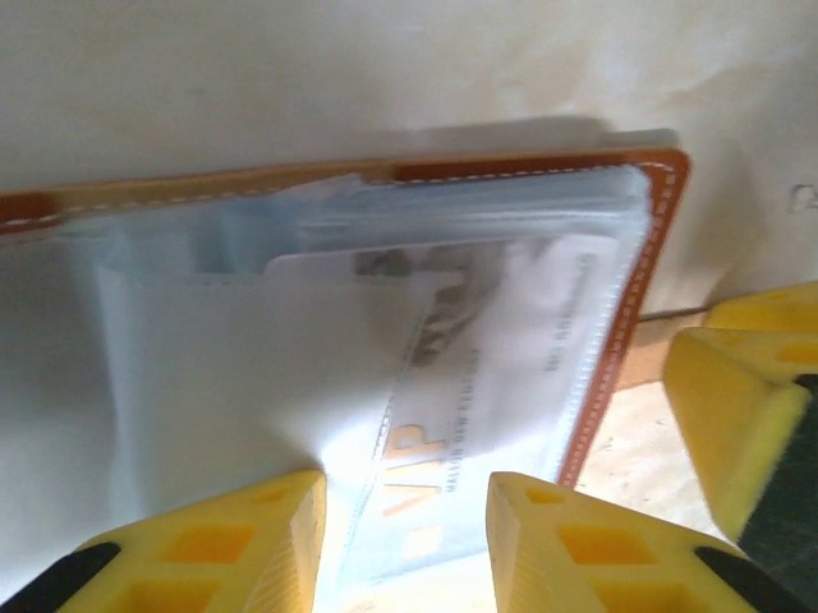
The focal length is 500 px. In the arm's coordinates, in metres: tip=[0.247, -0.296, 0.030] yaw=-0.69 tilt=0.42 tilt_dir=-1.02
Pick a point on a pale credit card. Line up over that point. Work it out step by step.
Pale credit card: pixel (473, 370)
Where the gripper would land: (383, 450)
Gap right in the picture ~ 0.019 m
Gap up in the picture ~ 0.015 m
Picture right, in the arm's axes = (cos(yaw), sin(yaw)) = (cos(-0.69), sin(-0.69)) = (0.771, -0.637)
Picture up, in the arm's axes = (-sin(yaw), cos(yaw)) = (0.637, 0.771)
Move = gap right * picture right + gap up * picture up = 0.019 * (0.771, -0.637) + 0.015 * (0.637, 0.771) = (0.024, -0.001) m
New position = tip + move = (0.247, -0.296) + (0.024, -0.001) = (0.271, -0.297) m
Distance to move = sqrt(0.024**2 + (-0.001)**2) = 0.024 m
Lined up already (within 0.02 m)? 0.024 >= 0.02, so no
